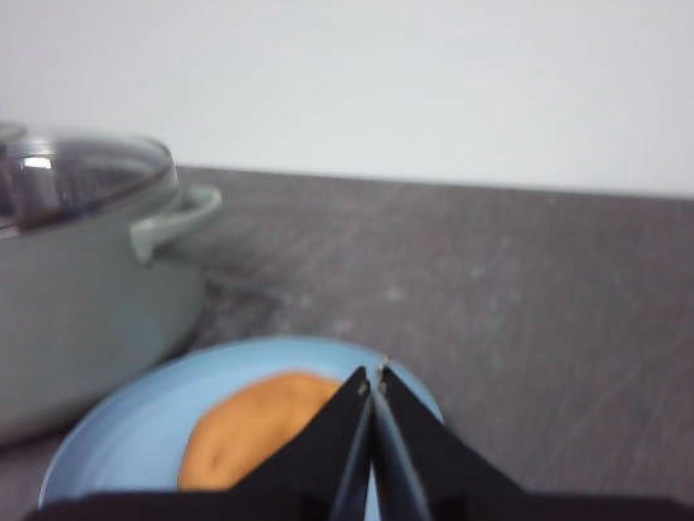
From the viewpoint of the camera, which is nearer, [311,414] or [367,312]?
[311,414]

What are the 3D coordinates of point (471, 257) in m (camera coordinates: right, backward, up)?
(0.122, -0.557, 0.003)

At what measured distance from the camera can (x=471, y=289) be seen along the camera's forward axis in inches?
19.60

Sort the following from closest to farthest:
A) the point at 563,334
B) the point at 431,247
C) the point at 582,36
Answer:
the point at 563,334 → the point at 431,247 → the point at 582,36

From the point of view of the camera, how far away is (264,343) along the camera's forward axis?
39.1cm

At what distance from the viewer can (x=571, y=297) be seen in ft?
1.555

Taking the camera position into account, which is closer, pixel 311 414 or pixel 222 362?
pixel 311 414

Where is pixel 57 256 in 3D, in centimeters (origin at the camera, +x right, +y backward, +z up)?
(-15.0, -30.7, 0.2)

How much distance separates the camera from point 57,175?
18.08 inches

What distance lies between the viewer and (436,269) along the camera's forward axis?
537 millimetres

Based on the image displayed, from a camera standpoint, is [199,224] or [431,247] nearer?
[199,224]

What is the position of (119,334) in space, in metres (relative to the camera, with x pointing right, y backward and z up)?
(-0.132, -0.341, -0.043)

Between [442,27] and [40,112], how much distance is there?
68.5 cm

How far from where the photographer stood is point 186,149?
0.920 metres

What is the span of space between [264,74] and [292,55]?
5.3 centimetres

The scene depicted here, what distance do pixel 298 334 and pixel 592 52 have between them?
493 mm

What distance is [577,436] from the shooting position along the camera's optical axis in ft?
1.064

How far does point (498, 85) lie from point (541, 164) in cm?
11.5

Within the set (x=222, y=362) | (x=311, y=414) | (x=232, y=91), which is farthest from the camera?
(x=232, y=91)

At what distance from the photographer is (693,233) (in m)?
0.577

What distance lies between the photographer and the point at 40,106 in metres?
0.980

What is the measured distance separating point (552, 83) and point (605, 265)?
0.279 metres

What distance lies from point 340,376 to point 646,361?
0.688 feet
